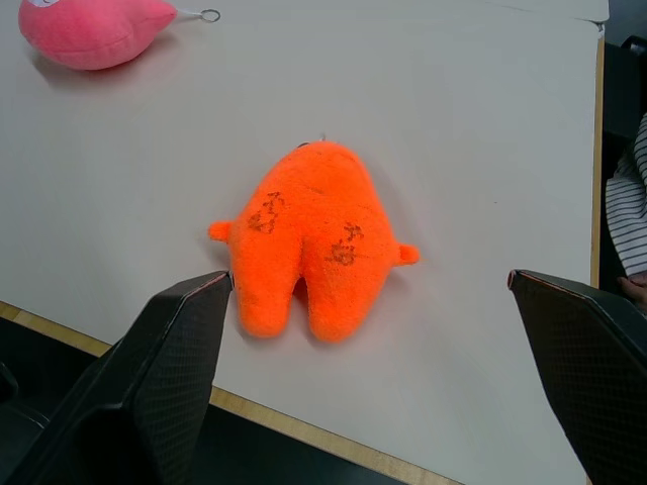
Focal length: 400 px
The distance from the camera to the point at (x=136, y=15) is thirty centimetres.
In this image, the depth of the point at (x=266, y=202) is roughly twenty centimetres.
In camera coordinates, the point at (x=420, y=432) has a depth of twenty centimetres.
